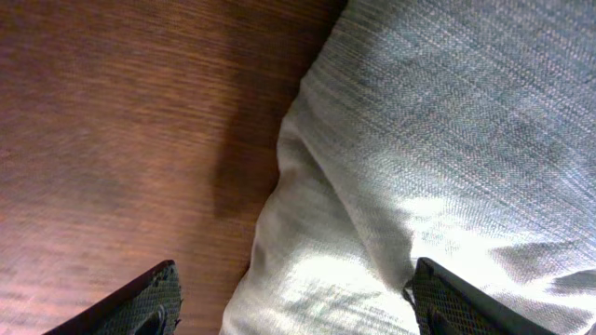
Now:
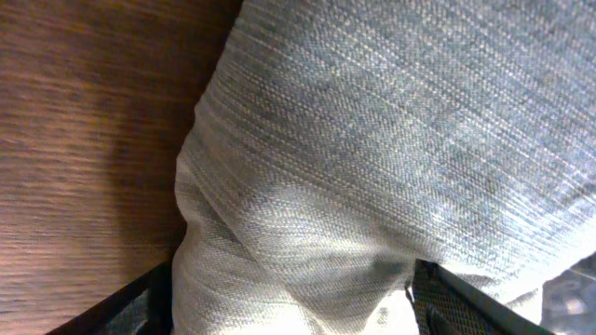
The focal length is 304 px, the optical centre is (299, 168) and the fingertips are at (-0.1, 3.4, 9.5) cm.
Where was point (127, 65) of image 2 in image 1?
[255, 49]
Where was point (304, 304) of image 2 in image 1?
[371, 243]
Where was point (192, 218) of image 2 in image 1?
[290, 164]
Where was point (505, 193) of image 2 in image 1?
[566, 163]
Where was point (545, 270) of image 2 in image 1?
out of view
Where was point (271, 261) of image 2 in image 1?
[349, 199]
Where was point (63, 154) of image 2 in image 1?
[206, 112]
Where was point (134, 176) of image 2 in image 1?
[249, 134]
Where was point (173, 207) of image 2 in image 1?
[272, 161]
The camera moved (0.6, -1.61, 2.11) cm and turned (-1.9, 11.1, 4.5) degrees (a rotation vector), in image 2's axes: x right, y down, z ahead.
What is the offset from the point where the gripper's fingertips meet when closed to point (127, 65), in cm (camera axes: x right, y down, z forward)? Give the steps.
Same point in image 1: (255, 49)
Lens distortion: small
Without the rotation = (255, 49) rotated by (1.9, -11.1, -4.5) degrees = (181, 37)
Parallax in x = 181 - 127 = 54 px
Pixels from centre = 181 - 299 = -118 px
Depth = (focal length * move right - pixels from centre * move ahead) / parallax = (304 * 0.6 - (-118) * 2.11) / 54 = (182.4 - (-248.98)) / 54 = 431.38 / 54 = 8.0 cm
Right of the camera = (x - centre x) * depth / focal length = (127 - 299) * 8.0 / 304 = -4.5 cm
Down from the camera = (y - centre y) * depth / focal length = (65 - 168) * 8.0 / 304 = -2.7 cm
From the fingertips = (right, down, depth) - fingertips = (-4.5, -2.7, 8.0) - (-0.1, 3.4, 9.5) = (-4.4, -6.1, -1.5) cm
Between the fingers? no
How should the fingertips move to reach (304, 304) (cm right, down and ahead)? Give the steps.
Same point in image 1: (371, 243)
Lens distortion: small
Without the rotation = (371, 243) rotated by (1.9, -11.1, -4.5) degrees = (316, 227)
Parallax in y = 227 - 304 = -77 px
Pixels from centre = 227 - 168 = 59 px
Depth = (focal length * move down - pixels from centre * move ahead) / parallax = (304 * (-1.61) - 59 * 2.11) / (-77) = (-489.44 - 124.49) / (-77) = -613.93 / (-77) = 8.0 cm
Right of the camera = (x - centre x) * depth / focal length = (304 - 299) * 8.0 / 304 = 0.1 cm
Down from the camera = (y - centre y) * depth / focal length = (304 - 168) * 8.0 / 304 = 3.6 cm
From the fingertips = (right, down, depth) - fingertips = (0.1, 3.6, 8.0) - (-0.1, 3.4, 9.5) = (0.2, 0.2, -1.5) cm
Between the fingers? yes
